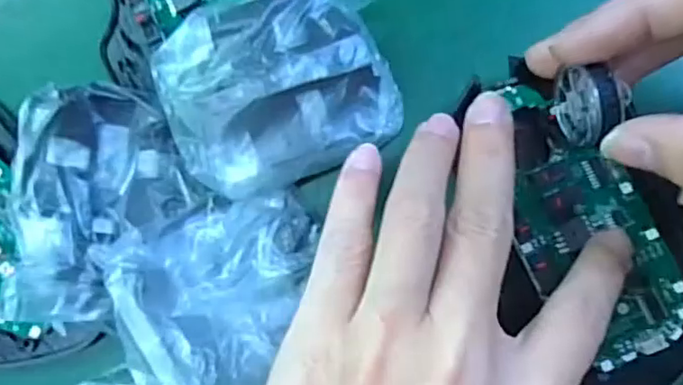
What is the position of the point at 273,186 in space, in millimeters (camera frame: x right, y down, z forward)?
(-23, -2, 203)

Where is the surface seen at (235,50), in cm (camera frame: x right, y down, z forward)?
(-3.4, -4.5, 18.9)

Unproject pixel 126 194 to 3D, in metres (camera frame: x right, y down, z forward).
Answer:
(-0.073, 0.001, 0.203)

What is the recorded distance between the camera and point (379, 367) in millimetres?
144

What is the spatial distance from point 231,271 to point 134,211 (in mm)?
40

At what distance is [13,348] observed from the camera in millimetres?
216

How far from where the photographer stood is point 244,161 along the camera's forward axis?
193 millimetres

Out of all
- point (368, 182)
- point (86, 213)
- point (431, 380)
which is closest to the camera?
point (431, 380)

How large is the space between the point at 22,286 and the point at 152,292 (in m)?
0.040

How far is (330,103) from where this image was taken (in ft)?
0.637

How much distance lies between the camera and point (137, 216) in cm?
20.3

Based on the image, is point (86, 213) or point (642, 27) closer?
point (642, 27)

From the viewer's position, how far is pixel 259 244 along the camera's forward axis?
0.665 ft

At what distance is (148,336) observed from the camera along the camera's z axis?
171 millimetres

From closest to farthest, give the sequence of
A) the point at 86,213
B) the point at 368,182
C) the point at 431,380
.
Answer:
the point at 431,380 → the point at 368,182 → the point at 86,213

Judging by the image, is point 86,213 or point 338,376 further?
point 86,213

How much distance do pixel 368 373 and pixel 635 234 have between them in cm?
11.1

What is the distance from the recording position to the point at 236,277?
196mm

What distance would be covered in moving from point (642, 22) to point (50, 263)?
18.3 centimetres

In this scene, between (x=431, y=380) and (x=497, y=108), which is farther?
(x=497, y=108)

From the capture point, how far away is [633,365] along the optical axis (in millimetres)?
195

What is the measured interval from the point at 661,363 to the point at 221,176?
0.513ft
